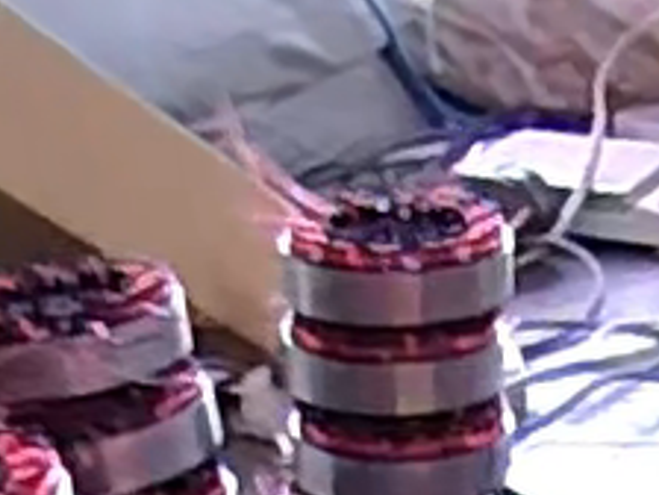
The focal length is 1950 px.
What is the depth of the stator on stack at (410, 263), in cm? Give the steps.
Edge pixels: (282, 271), (514, 247)
Real span ≈ 9.3 cm
Span in pixels = √((514 - 282)² + (271 - 247)²) = 233 px
Distance = focal length × real span / span in pixels = 1950 × 9.3 / 233 = 77.8 cm
